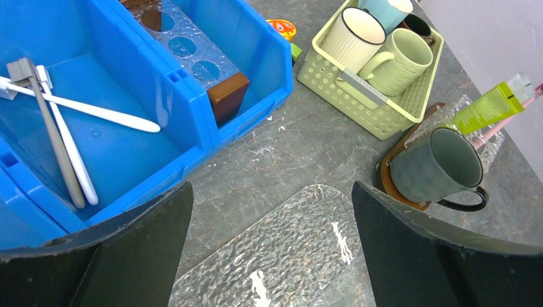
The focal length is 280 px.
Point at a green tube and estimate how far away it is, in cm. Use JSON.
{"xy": [496, 105], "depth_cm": 36.8}
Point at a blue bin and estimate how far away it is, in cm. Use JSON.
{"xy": [116, 71], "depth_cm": 34.8}
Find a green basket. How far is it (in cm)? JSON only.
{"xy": [385, 116], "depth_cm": 44.0}
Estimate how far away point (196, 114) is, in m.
0.279
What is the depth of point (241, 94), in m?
0.352
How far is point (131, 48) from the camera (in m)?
0.282
